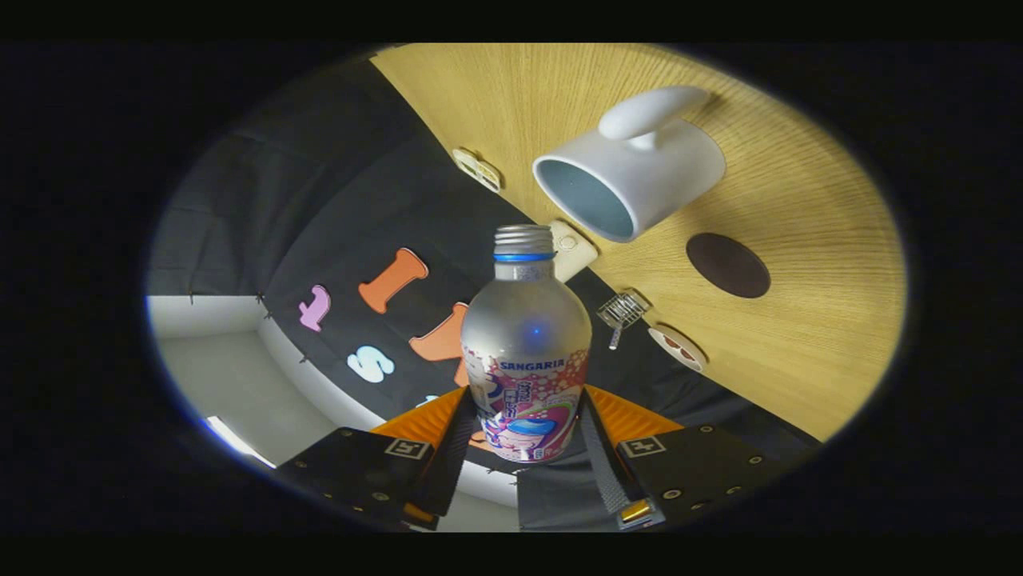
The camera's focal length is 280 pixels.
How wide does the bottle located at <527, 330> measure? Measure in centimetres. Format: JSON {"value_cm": 5.5}
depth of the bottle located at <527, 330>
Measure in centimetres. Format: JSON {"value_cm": 10.3}
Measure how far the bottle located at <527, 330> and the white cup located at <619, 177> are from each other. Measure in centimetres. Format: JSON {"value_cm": 8.7}
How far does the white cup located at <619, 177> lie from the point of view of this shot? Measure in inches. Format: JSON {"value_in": 3.5}
